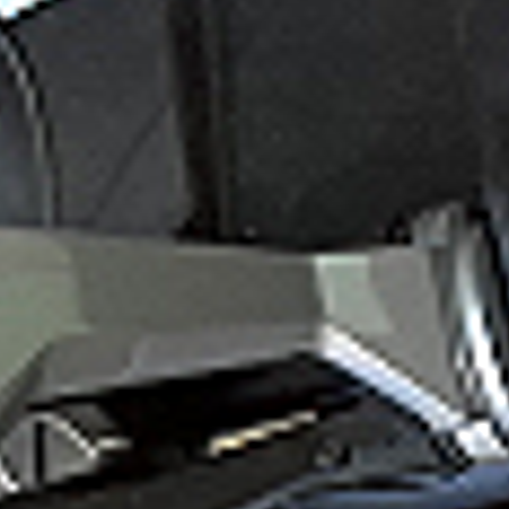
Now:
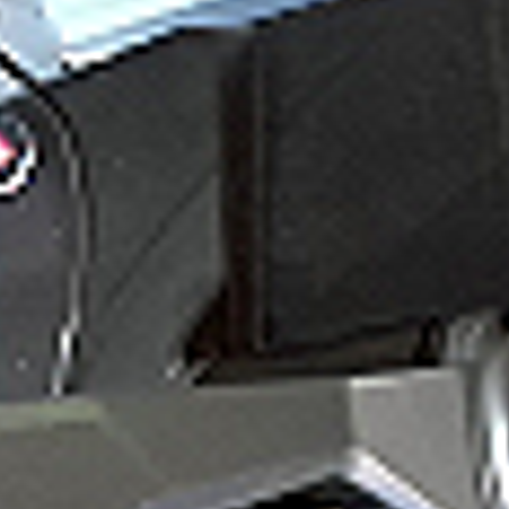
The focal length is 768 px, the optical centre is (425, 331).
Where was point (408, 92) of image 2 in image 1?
[359, 2]
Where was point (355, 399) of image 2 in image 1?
[321, 275]
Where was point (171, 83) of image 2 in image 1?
[117, 15]
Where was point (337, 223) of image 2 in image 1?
[300, 142]
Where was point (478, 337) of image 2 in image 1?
[443, 223]
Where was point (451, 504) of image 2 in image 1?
[430, 382]
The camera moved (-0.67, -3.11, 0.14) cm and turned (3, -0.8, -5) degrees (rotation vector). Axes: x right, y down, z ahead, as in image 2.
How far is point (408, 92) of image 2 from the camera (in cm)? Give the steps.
In image 1: (359, 2)
Lens distortion: small
Corrected for the turn = (359, 2) rotated by (-3, 0.8, 5) degrees = (398, 45)
Parallax in y = 45 - 92 = -47 px
Pixels from centre = 45 - 331 = -286 px
Depth = (focal length * move down - pixels from centre * move ahead) / parallax = (768 * (-3.11) - (-286) * 0.14) / (-47) = (-2388.48 - (-40.04)) / (-47) = -2348.44 / (-47) = 50.0 cm
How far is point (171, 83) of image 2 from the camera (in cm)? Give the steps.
In image 1: (117, 15)
Lens distortion: small
Corrected for the turn = (117, 15) rotated by (-3, 0.8, 5) degrees = (162, 38)
Parallax in y = 38 - 83 = -45 px
Pixels from centre = 38 - 331 = -293 px
Depth = (focal length * move down - pixels from centre * move ahead) / parallax = (768 * (-3.11) - (-293) * 0.14) / (-45) = (-2388.48 - (-41.02)) / (-45) = -2347.46 / (-45) = 52.2 cm
